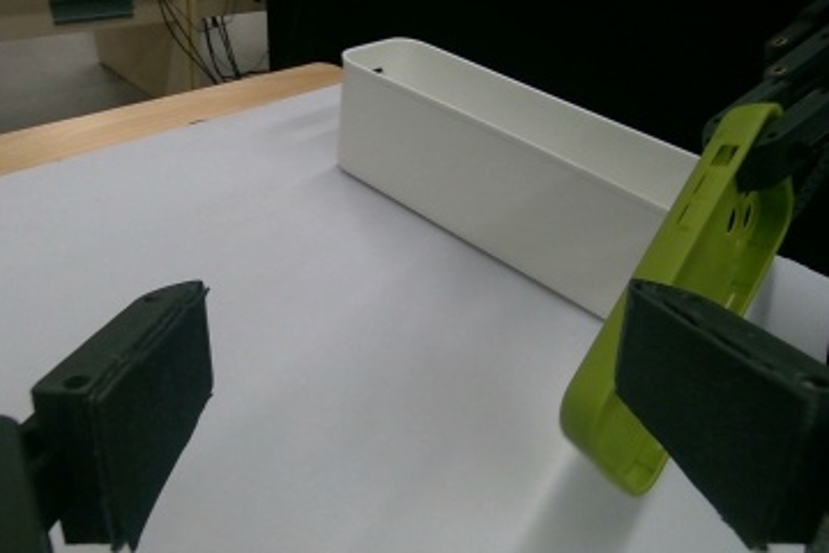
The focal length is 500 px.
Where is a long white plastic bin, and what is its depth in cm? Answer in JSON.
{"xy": [496, 173], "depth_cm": 33.3}
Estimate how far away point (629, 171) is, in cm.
35.9
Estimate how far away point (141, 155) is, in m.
0.40
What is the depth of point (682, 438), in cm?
7.8
